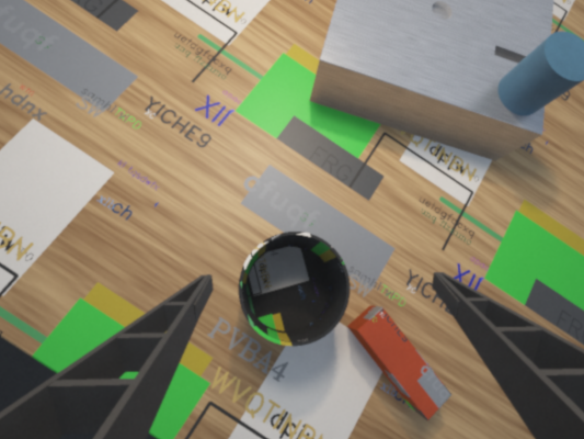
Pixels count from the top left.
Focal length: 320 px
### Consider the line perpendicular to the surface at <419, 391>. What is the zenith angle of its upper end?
0°

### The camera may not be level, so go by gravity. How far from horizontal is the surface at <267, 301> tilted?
0°

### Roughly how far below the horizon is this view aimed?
77°

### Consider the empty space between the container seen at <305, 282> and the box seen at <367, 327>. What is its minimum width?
2.5 cm

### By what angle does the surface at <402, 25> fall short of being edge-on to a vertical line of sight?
90°

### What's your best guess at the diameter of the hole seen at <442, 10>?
2.1 cm

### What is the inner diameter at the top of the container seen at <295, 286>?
7.6 cm

